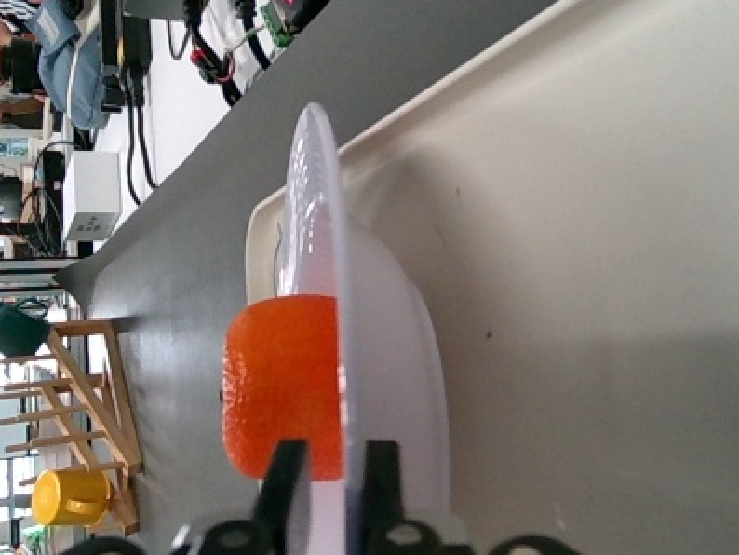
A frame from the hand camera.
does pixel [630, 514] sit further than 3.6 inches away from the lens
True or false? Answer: True.
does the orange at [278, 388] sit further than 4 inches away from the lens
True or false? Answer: True.
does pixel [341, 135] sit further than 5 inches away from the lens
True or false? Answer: True.
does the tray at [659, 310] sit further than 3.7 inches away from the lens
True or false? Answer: True.
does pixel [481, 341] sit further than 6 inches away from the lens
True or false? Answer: True.
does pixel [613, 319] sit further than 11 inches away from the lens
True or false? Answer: False.
